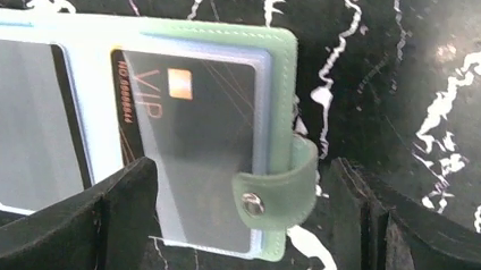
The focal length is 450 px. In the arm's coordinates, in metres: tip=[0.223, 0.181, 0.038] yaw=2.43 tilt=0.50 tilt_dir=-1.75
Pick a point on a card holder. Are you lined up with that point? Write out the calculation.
Card holder: pixel (273, 201)
Spot straight below the gripper: (256, 139)
Gap right in the picture: about 0.010 m
Gap up in the picture: about -0.018 m
Picture right, in the arm's axes = (cos(yaw), sin(yaw)) = (cos(2.43), sin(2.43)) = (-0.757, 0.653)
Picture up, in the arm's axes = (-sin(yaw), cos(yaw)) = (-0.653, -0.757)
Move = gap right * picture right + gap up * picture up = 0.010 * (-0.757, 0.653) + (-0.018) * (-0.653, -0.757) = (0.004, 0.020) m
Goal = tip + move = (0.223, 0.181) + (0.004, 0.020) = (0.227, 0.201) m
Length of the move = sqrt(0.004^2 + 0.020^2) = 0.02040 m
Lined up (within 0.02 m)? 0.02040 >= 0.02, so no
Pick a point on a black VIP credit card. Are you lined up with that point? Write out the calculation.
Black VIP credit card: pixel (193, 106)
Spot straight below the gripper: (256, 139)
Gap right in the picture: about -0.023 m
Gap up in the picture: about 0.012 m
Picture right, in the arm's axes = (cos(yaw), sin(yaw)) = (cos(2.43), sin(2.43)) = (-0.757, 0.653)
Picture up, in the arm's axes = (-sin(yaw), cos(yaw)) = (-0.653, -0.757)
Move = gap right * picture right + gap up * picture up = -0.023 * (-0.757, 0.653) + 0.012 * (-0.653, -0.757) = (0.010, -0.024) m
Goal = tip + move = (0.223, 0.181) + (0.010, -0.024) = (0.233, 0.157) m
Length of the move = sqrt(0.010^2 + (-0.024)^2) = 0.026 m
Lined up (within 0.02 m)? 0.026 >= 0.02, so no
